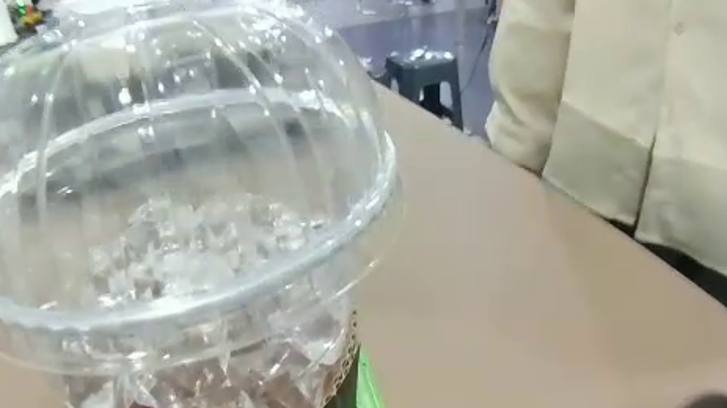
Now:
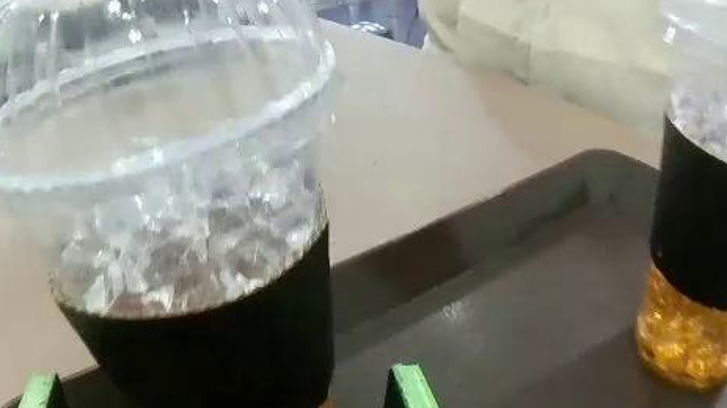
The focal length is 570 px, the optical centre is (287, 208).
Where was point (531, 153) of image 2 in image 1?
[632, 360]
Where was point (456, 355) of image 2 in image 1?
out of view
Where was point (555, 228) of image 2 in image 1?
out of view
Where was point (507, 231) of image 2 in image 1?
out of view
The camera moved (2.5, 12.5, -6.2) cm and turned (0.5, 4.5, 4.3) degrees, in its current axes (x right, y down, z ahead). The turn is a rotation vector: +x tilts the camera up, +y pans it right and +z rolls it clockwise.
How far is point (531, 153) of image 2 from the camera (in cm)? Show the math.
In image 1: (632, 360)
Lens distortion: too large to triangulate
Estimated depth ≈ 38.8 cm
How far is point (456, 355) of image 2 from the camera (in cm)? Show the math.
In image 1: out of view, so can't triangulate
Estimated depth ≈ 23.8 cm
